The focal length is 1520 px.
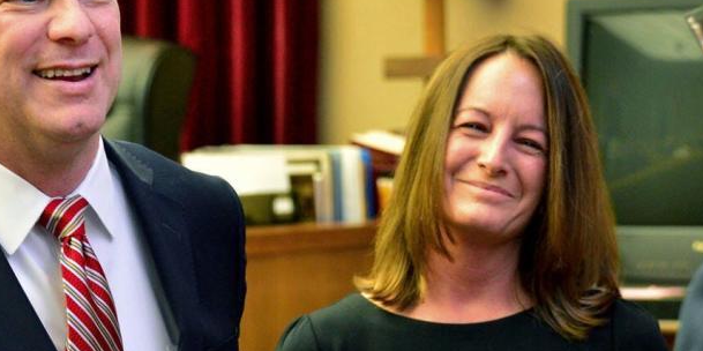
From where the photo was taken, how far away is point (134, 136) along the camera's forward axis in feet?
15.1

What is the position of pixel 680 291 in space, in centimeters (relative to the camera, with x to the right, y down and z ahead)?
(85, 30, 392)

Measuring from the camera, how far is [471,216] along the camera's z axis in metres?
2.24

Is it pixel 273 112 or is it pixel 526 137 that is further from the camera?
pixel 273 112

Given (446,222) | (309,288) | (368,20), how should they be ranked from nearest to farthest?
(446,222)
(309,288)
(368,20)

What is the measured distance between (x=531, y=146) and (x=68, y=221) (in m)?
0.84

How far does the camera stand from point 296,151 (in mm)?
4484

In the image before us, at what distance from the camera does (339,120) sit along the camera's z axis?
5.63 meters

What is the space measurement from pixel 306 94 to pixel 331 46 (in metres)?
0.20

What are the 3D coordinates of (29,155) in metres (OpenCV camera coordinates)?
(-0.36, -0.02, 1.71)

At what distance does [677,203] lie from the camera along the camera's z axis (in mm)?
4042

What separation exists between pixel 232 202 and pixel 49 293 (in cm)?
36

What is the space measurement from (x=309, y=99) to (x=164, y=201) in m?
3.79

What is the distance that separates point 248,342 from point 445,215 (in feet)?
6.35

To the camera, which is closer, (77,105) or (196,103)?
(77,105)

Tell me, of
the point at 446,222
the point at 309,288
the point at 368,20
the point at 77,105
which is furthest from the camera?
the point at 368,20

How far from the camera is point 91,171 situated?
1778 mm

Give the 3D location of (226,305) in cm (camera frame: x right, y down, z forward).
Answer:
(-15, 16, 185)

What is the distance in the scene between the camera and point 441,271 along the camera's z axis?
2.28m

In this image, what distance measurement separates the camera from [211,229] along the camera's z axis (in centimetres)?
190

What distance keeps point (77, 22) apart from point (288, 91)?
12.5 feet

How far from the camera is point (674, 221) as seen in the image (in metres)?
4.05
